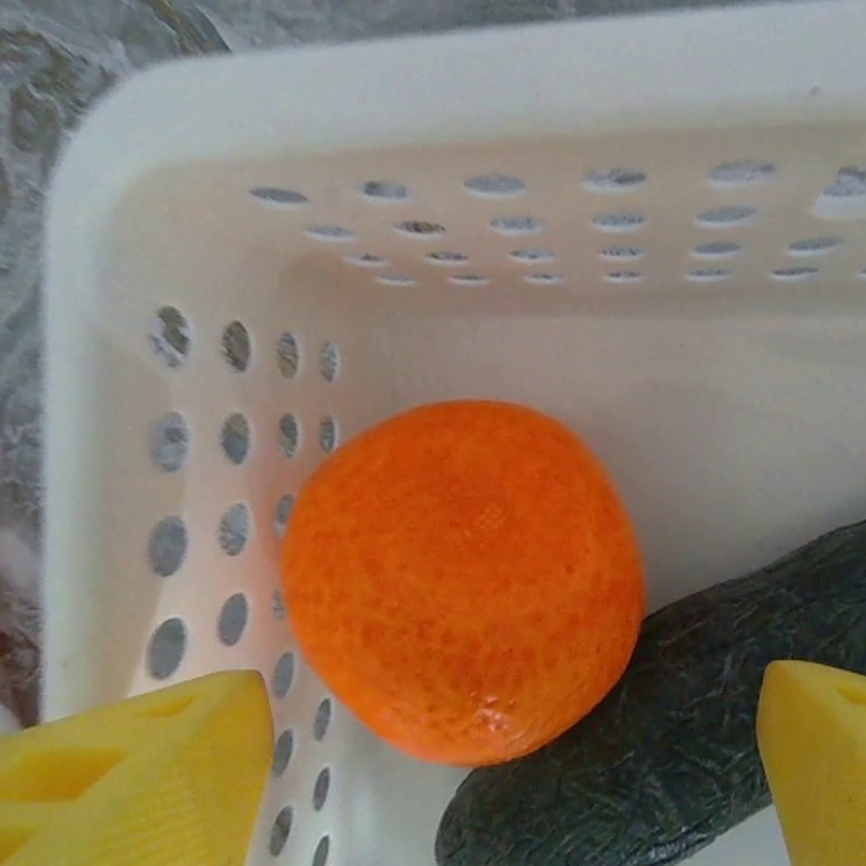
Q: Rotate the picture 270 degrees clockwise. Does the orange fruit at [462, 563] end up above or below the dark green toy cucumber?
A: below
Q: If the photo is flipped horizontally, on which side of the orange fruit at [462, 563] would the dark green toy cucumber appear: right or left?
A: left
